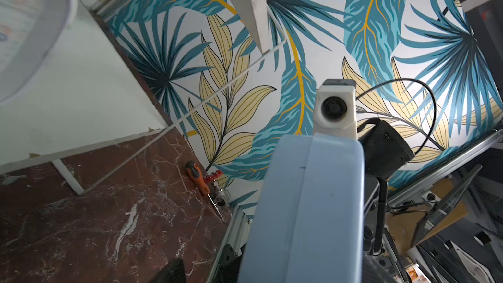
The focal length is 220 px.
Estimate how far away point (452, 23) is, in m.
0.679
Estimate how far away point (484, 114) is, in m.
0.731
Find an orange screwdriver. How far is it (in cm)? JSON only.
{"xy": [192, 169], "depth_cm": 60.2}
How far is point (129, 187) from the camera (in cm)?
40.7
